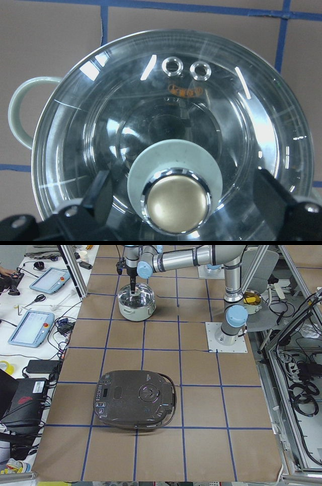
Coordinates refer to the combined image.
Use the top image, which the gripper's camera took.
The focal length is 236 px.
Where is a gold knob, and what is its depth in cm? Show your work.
Pixel: (176, 201)
Edge pixels: (153, 185), (201, 222)
Apparent size = sqrt((201 - 153)**2 + (222 - 185)**2) = 61 px
True size ~ 3.7 cm
Distance from the camera = focal length * true size / apparent size = 236 * 3.7 / 61 = 14.3 cm
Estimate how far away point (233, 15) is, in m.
0.311
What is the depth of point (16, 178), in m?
0.342
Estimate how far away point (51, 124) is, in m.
0.196
